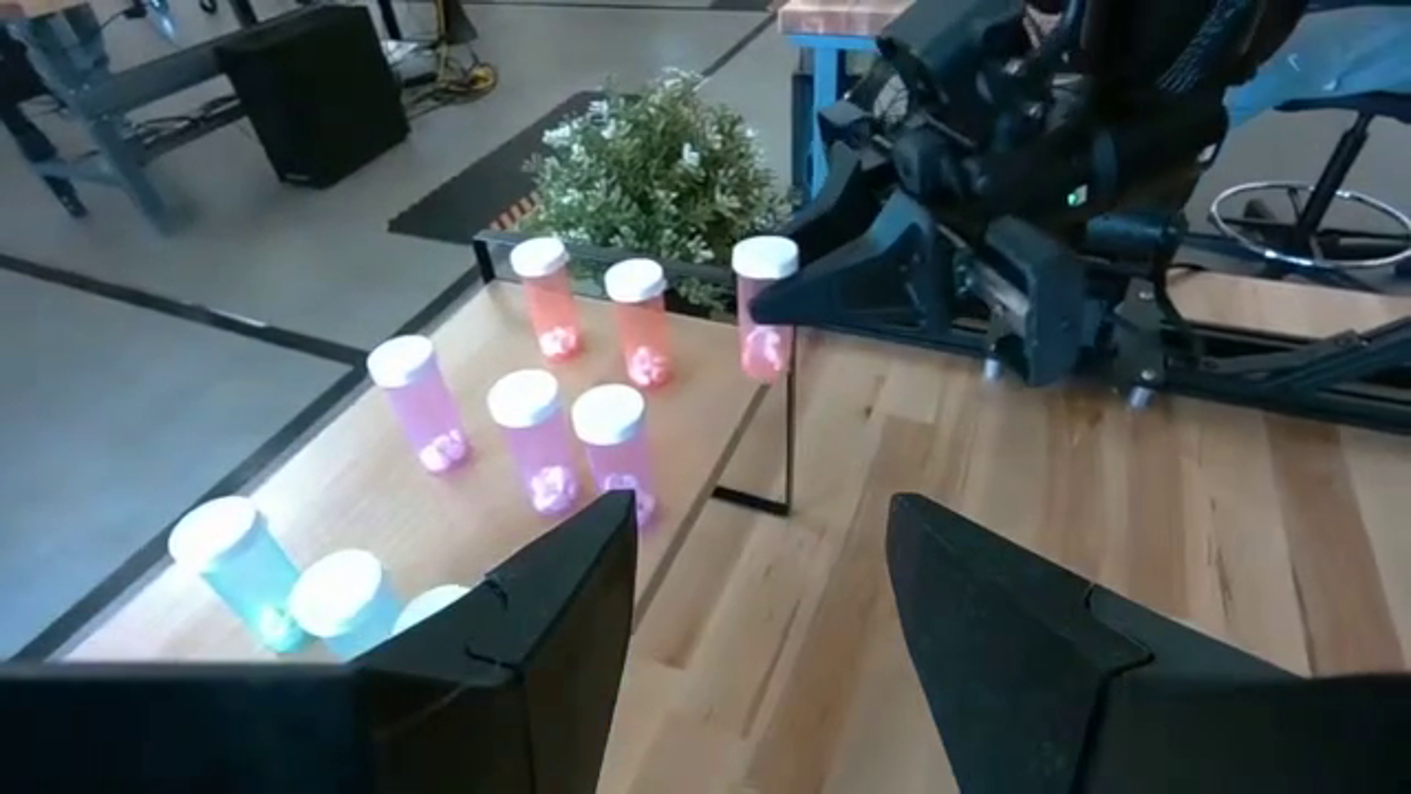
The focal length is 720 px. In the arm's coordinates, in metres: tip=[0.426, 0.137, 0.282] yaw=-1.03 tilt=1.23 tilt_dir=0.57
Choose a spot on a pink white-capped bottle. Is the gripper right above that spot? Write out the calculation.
Pink white-capped bottle: at (633, 279)
Going straight down, the gripper lands: below the image
Offset right in the image ≈ -0.054 m
Offset up in the image ≈ 0.220 m
Image right, in the arm's axes = (cos(yaw), sin(yaw)) = (cos(-1.03), sin(-1.03)) = (0.515, -0.857)
Image up, in the arm's axes = (-sin(yaw), cos(yaw)) = (0.857, 0.515)
Move = offset right × image right + offset up × image up = -0.054 × (0.515, -0.857) + 0.220 × (0.857, 0.515) = (0.161, 0.160) m
Goal = tip + move = (0.426, 0.137) + (0.161, 0.160) = (0.587, 0.297) m
Distance to move = √(0.161² + 0.160²) = 0.227 m
Lined up (within 0.02 m)? 0.227 ≥ 0.02, so no
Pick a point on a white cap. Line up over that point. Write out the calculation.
White cap: at (609, 409)
Going straight down, the gripper lands: below the image
Offset right in the image ≈ -0.056 m
Offset up in the image ≈ 0.132 m
Image right, in the arm's axes = (cos(yaw), sin(yaw)) = (cos(-1.03), sin(-1.03)) = (0.515, -0.857)
Image up, in the arm's axes = (-sin(yaw), cos(yaw)) = (0.857, 0.515)
Move = offset right × image right + offset up × image up = -0.056 × (0.515, -0.857) + 0.132 × (0.857, 0.515) = (0.084, 0.116) m
Goal = tip + move = (0.426, 0.137) + (0.084, 0.116) = (0.510, 0.253) m
Distance to move = √(0.084² + 0.116²) = 0.143 m
Already lined up (within 0.02 m)? 0.143 ≥ 0.02, so no
